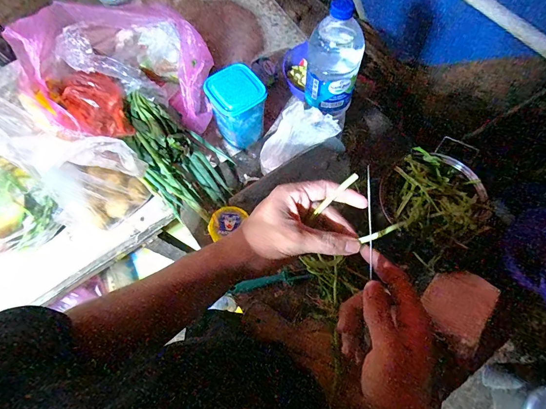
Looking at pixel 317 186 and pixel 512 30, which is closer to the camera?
pixel 317 186

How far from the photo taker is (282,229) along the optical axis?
0.306m

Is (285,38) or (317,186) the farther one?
(285,38)

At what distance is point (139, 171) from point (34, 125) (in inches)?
6.18

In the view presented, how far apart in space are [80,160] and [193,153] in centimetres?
20.2

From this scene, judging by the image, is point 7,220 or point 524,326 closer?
point 7,220

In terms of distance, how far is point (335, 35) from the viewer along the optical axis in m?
0.477

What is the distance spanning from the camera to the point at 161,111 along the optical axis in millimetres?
616

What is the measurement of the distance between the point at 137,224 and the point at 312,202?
18.29 inches

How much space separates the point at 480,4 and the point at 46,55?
1.053 m

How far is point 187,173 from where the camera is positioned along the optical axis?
0.671m

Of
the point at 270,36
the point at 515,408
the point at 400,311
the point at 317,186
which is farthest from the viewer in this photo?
the point at 515,408

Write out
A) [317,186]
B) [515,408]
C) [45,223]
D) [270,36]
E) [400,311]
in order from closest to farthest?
[317,186]
[400,311]
[45,223]
[270,36]
[515,408]

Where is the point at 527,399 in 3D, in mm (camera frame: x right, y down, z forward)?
(826, 634, 1030)

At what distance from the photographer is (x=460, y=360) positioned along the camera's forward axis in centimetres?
52.0

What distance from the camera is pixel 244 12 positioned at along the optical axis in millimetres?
845

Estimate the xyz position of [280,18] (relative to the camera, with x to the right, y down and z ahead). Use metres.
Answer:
(0.021, -0.488, 0.860)

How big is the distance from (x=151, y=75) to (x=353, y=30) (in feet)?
1.408

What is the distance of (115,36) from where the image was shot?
0.701 m

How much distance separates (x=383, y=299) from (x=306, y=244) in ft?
1.080

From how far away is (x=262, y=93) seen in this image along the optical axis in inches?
24.22

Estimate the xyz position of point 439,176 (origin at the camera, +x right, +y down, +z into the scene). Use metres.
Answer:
(0.297, -0.050, 0.572)

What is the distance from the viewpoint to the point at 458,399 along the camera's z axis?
118.6 centimetres
